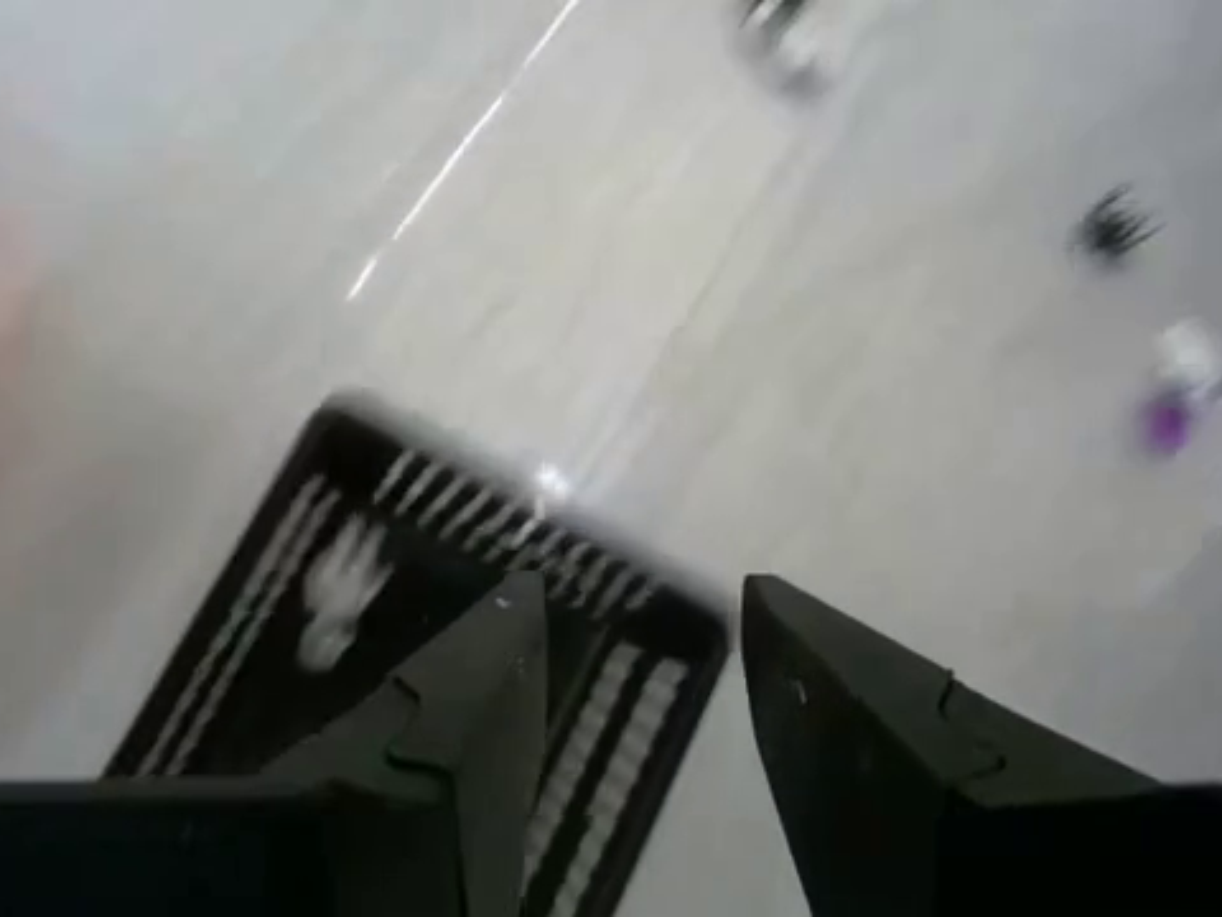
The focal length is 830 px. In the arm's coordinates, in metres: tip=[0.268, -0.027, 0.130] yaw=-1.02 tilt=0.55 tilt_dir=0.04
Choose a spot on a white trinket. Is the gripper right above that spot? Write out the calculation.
White trinket: pixel (342, 592)
Going straight down, the gripper lands at: (475, 589)
Gap right in the picture: about -0.037 m
Gap up in the picture: about -0.001 m
Picture right, in the arm's axes = (cos(yaw), sin(yaw)) = (cos(-1.02), sin(-1.02)) = (0.523, -0.852)
Picture up, in the arm's axes = (-sin(yaw), cos(yaw)) = (0.852, 0.523)
Move = gap right * picture right + gap up * picture up = -0.037 * (0.523, -0.852) + (-0.001) * (0.852, 0.523) = (-0.020, 0.031) m
Goal = tip + move = (0.268, -0.027) + (-0.020, 0.031) = (0.248, 0.004) m
Distance to move = sqrt((-0.020)^2 + 0.031^2) = 0.037 m
Lined up (within 0.02 m)? 0.037 >= 0.02, so no
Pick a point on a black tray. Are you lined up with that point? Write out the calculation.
Black tray: pixel (388, 561)
Going straight down, the gripper lands at: (475, 589)
Gap right in the picture: about -0.025 m
Gap up in the picture: about 0.007 m
Picture right, in the arm's axes = (cos(yaw), sin(yaw)) = (cos(-1.02), sin(-1.02)) = (0.523, -0.852)
Picture up, in the arm's axes = (-sin(yaw), cos(yaw)) = (0.852, 0.523)
Move = gap right * picture right + gap up * picture up = -0.025 * (0.523, -0.852) + 0.007 * (0.852, 0.523) = (-0.007, 0.025) m
Goal = tip + move = (0.268, -0.027) + (-0.007, 0.025) = (0.261, -0.002) m
Distance to move = sqrt((-0.007)^2 + 0.025^2) = 0.026 m
Lined up (within 0.02 m)? 0.026 >= 0.02, so no
